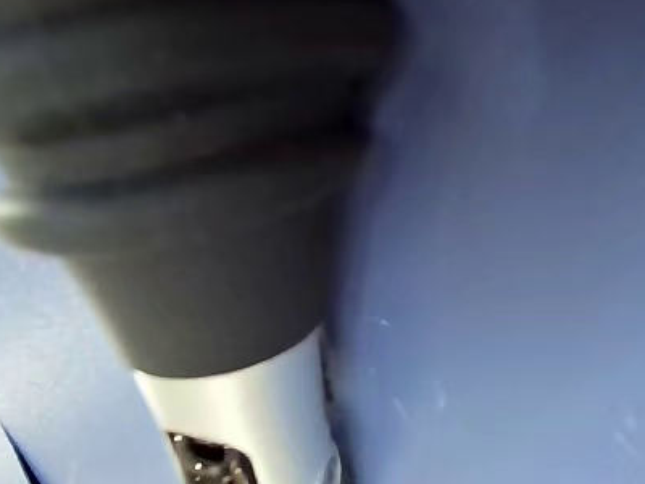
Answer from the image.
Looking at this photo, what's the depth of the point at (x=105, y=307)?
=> 7.0 cm.
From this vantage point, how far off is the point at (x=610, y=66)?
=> 6.0 cm.
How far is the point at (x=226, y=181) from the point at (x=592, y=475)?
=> 7.3 cm.
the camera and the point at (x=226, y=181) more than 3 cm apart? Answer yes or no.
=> Yes.
